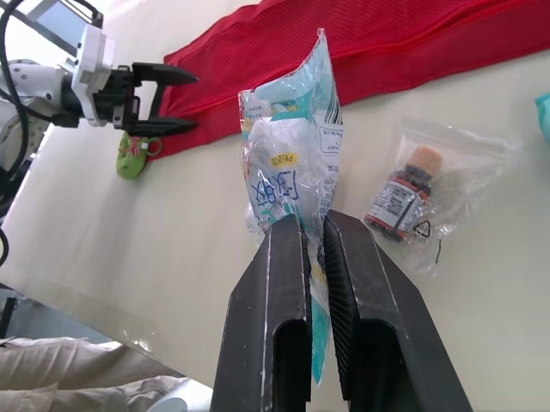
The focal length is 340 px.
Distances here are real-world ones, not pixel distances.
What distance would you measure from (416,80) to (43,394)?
2.609 feet

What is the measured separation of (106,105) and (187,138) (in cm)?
9.4

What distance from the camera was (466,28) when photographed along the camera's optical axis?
231mm

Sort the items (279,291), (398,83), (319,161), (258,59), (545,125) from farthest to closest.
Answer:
(258,59) > (398,83) > (545,125) > (319,161) > (279,291)

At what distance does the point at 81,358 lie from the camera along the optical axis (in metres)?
0.81

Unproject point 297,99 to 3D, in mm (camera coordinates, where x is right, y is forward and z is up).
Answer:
(8, 110, 36)

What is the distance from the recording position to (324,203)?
9.8cm

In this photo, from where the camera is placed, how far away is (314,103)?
10.7cm

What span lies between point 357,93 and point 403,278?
0.745 ft

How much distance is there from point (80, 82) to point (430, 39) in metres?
0.33

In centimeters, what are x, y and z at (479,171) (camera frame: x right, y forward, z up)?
(12.5, 19.9, 2.2)

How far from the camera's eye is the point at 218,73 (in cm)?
39.7

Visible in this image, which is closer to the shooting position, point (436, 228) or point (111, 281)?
point (436, 228)

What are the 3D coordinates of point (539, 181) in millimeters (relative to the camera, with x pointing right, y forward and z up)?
(146, 181, 14)

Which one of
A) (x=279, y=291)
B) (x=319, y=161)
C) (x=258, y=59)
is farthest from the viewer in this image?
(x=258, y=59)

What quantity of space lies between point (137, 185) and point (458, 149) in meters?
0.37

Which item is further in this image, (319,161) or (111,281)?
(111,281)

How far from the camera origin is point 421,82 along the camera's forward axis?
0.792ft

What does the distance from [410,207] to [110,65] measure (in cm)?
32.0

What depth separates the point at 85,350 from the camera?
831 millimetres

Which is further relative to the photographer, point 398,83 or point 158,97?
point 158,97

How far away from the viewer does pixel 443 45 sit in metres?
0.24

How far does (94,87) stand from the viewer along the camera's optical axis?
34.8 cm
